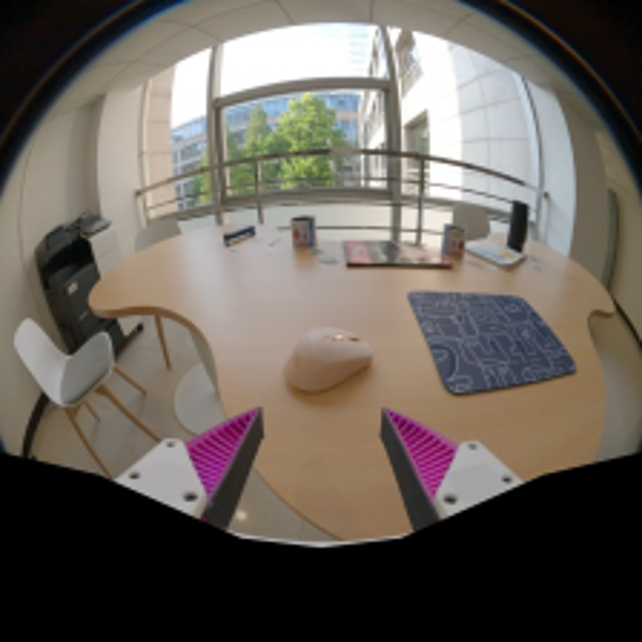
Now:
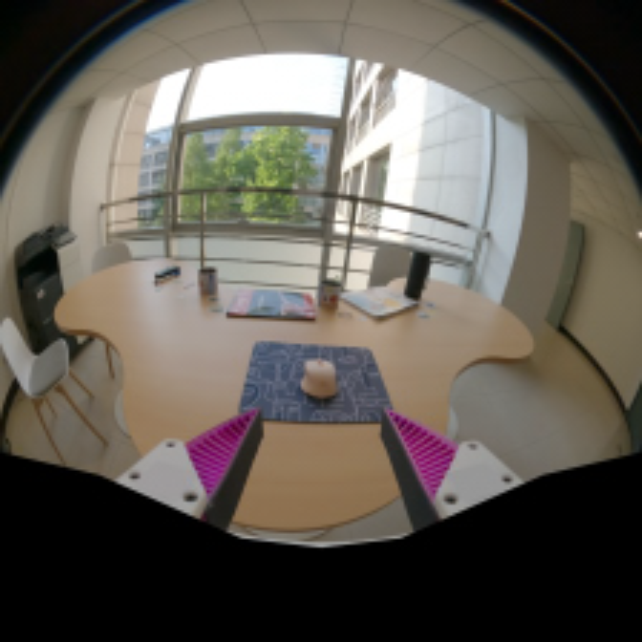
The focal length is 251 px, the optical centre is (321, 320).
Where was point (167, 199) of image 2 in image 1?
[212, 172]
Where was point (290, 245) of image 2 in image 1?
[357, 208]
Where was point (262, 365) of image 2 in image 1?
[434, 319]
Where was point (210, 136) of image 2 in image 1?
[251, 105]
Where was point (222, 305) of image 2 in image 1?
[331, 256]
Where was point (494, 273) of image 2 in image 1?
[557, 234]
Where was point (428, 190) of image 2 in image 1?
[477, 153]
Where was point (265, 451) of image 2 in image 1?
[501, 435]
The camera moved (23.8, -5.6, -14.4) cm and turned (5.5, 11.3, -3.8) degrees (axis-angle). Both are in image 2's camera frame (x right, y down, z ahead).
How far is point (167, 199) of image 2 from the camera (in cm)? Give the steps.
Match in image 1: (212, 172)
Lens distortion: too large to triangulate
Depth ≈ 180.8 cm
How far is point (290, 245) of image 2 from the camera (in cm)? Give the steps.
Match in image 1: (357, 208)
Lens distortion: too large to triangulate
Depth ≈ 214.3 cm
